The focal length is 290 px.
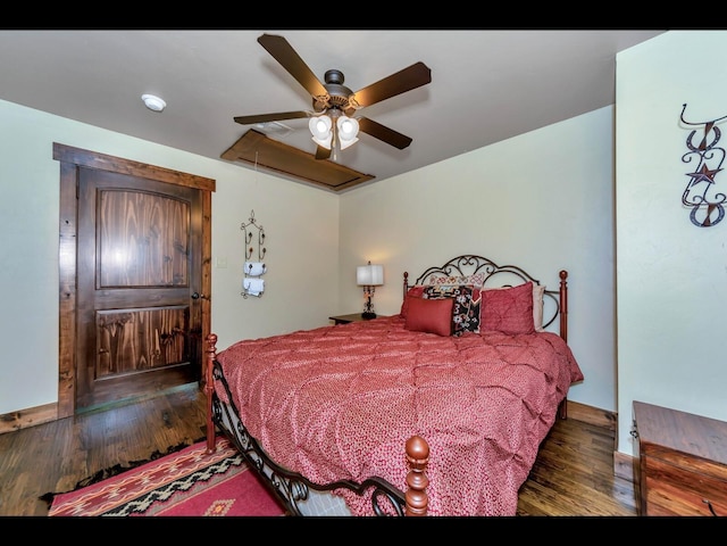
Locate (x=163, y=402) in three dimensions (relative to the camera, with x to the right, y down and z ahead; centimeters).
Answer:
(-192, 123, 278)

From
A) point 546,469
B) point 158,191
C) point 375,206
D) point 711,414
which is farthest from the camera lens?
point 375,206

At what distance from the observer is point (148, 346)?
290 centimetres

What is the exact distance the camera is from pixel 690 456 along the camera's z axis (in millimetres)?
1186

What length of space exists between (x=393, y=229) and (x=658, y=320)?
2716 millimetres

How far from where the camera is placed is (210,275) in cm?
328

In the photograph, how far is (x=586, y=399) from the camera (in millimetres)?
2365

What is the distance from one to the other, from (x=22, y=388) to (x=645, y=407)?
14.1 ft

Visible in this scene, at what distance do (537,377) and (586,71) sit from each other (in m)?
1.96

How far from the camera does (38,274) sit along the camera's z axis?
2.39 metres

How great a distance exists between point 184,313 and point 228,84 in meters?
2.29

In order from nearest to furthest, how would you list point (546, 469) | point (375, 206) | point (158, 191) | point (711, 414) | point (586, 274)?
point (711, 414)
point (546, 469)
point (586, 274)
point (158, 191)
point (375, 206)

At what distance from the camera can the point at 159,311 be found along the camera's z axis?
9.76 feet

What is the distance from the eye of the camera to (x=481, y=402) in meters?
1.14

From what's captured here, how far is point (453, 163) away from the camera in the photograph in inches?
127

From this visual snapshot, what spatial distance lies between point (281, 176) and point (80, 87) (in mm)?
1989

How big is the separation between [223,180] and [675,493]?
4.14 metres

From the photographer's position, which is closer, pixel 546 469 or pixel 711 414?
pixel 711 414

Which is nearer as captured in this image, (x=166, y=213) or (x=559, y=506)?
(x=559, y=506)

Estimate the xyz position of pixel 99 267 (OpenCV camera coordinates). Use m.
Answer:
(-2.42, -0.05, 2.67)

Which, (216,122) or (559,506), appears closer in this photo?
(559,506)

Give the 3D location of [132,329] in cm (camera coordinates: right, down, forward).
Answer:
(-225, 55, 283)

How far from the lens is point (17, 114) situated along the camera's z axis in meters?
2.30
